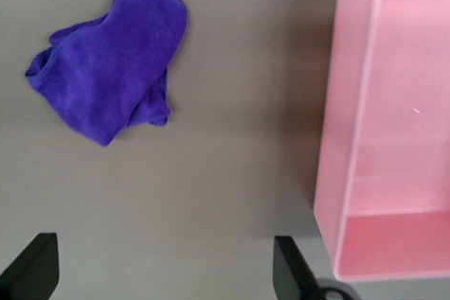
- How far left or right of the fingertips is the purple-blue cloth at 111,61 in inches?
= left 2.8
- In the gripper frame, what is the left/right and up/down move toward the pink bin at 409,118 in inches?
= right 10.9, up 0.6
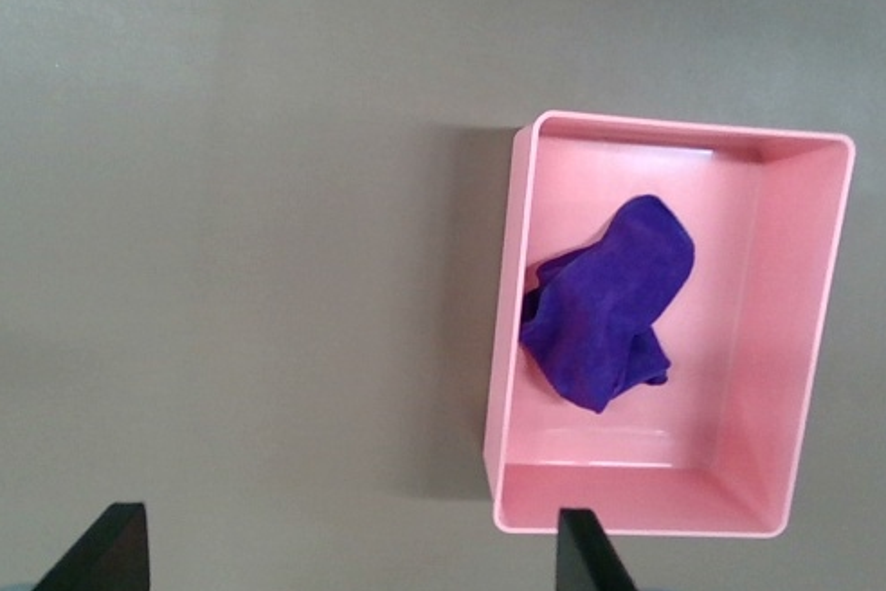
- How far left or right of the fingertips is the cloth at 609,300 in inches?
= right 7.2
